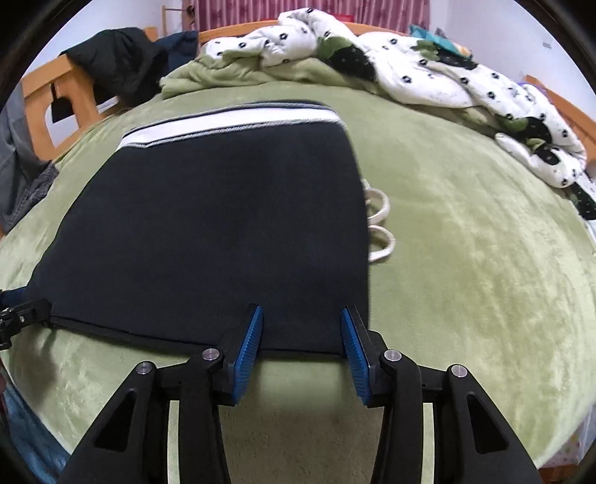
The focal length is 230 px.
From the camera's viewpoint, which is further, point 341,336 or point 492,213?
point 492,213

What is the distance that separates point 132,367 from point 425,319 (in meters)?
0.200

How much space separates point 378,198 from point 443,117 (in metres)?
0.540

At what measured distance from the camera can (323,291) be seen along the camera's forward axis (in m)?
0.125

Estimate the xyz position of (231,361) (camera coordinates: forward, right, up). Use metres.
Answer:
(0.073, -0.025, -0.039)

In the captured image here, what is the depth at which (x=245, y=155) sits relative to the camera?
0.170 m

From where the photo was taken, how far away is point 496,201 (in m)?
0.228

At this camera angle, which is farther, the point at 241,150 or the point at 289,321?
the point at 241,150

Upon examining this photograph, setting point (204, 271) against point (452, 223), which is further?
point (452, 223)

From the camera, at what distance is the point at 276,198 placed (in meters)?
0.149

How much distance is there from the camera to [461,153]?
0.315 metres

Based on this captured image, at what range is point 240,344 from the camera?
0.083 metres

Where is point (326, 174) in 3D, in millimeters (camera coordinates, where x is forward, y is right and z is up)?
(154, 17, 55)

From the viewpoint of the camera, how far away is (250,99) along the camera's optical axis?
42.9cm

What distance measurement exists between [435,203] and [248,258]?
202 millimetres

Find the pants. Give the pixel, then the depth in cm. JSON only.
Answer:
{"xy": [209, 231], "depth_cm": 14.2}

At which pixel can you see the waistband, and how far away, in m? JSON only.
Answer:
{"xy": [231, 125], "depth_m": 0.199}

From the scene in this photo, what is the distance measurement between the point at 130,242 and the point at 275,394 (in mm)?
148

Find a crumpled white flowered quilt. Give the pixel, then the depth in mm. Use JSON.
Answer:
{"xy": [428, 75], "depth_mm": 411}

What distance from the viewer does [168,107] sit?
47.8 cm

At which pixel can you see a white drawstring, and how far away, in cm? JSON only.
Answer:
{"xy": [379, 230], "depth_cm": 17.3}
